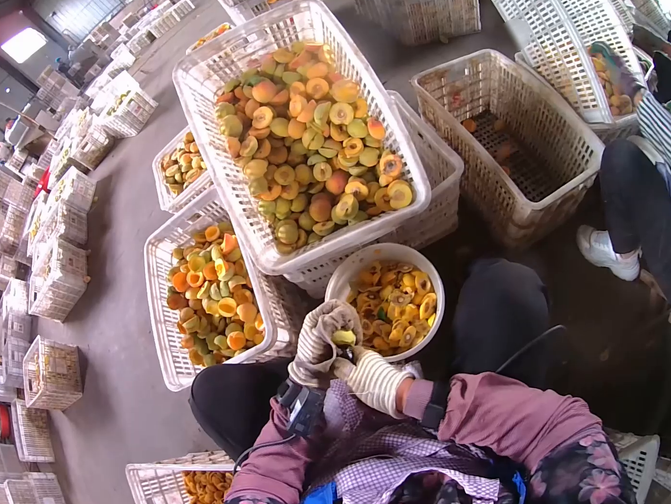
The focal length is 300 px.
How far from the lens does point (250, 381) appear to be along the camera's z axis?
0.46 metres

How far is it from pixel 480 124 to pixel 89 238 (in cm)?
237.3

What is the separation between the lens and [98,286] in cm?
130.7

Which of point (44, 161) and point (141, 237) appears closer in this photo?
point (141, 237)

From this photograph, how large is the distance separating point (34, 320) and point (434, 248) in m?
3.32

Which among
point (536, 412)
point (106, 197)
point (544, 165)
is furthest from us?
point (106, 197)

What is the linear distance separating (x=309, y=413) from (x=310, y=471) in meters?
0.14

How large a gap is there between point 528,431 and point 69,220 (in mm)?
2491

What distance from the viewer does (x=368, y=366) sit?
362 millimetres

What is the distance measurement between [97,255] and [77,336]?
54.3cm

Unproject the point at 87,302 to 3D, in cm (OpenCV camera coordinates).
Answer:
(-150.7, 30.4, 131.4)

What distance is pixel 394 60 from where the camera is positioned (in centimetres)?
128.6

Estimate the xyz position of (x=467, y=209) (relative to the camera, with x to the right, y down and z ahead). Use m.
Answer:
(0.432, -0.138, 0.893)

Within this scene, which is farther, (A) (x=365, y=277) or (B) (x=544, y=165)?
(B) (x=544, y=165)

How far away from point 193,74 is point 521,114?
3.149 feet

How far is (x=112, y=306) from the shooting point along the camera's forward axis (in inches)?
46.26

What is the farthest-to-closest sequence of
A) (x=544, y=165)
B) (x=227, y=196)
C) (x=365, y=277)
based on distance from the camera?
(x=544, y=165), (x=365, y=277), (x=227, y=196)

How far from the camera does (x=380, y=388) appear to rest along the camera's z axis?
0.34 m

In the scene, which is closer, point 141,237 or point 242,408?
point 242,408

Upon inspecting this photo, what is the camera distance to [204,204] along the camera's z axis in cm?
84.3

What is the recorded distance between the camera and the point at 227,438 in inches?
14.61

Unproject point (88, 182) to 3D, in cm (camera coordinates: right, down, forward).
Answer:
(-204.6, -61.4, 179.0)

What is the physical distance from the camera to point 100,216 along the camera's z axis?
61.81 inches
